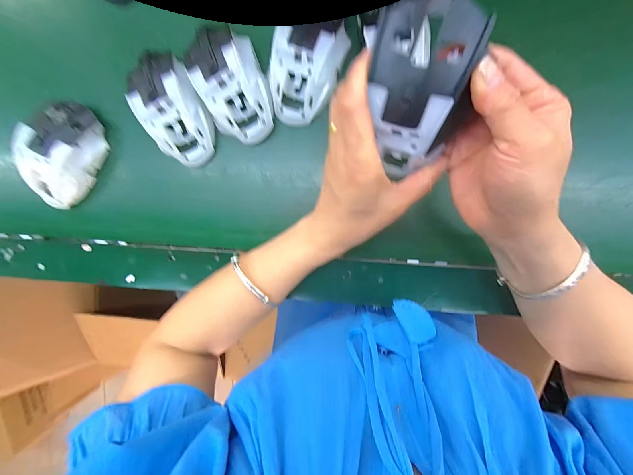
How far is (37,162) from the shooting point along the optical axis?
10.74 inches

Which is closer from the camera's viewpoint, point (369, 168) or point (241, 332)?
point (369, 168)

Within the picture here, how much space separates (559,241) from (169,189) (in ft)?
1.216

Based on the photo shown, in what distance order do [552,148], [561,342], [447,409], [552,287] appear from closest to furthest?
[552,148]
[447,409]
[552,287]
[561,342]

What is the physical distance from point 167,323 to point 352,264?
0.192 meters

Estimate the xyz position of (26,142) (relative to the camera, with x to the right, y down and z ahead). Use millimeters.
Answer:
(-289, -95, 267)

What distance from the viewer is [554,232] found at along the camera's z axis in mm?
176

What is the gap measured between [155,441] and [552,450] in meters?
0.234

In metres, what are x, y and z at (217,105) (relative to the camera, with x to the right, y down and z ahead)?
(-0.095, -0.127, 0.257)

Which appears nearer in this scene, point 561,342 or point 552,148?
point 552,148

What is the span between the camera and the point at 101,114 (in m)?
0.291

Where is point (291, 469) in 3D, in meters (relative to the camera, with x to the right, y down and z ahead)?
(-0.014, 0.132, 0.152)

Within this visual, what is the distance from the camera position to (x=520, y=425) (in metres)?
0.167

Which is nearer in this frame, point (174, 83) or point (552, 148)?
point (552, 148)

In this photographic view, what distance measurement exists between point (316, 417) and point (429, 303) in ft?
0.557

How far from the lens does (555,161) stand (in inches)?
6.03

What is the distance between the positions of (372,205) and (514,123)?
0.311 ft

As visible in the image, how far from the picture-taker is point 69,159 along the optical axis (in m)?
0.277

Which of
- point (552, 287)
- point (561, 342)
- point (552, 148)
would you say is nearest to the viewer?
point (552, 148)

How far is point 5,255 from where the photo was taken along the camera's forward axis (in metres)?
0.317

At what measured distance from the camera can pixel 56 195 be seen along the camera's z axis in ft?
0.965

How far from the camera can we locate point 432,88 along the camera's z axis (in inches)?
6.14

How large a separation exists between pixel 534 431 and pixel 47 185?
18.44 inches
